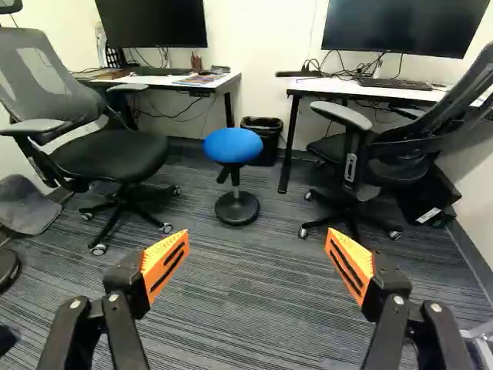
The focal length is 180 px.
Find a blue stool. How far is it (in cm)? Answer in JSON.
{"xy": [232, 146], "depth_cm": 88.9}
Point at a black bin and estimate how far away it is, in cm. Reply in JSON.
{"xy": [267, 129], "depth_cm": 157.8}
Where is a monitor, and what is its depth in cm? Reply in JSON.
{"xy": [134, 23], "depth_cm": 127.0}
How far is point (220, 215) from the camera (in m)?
1.224
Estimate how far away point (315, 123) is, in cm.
167.5
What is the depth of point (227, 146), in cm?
88.8
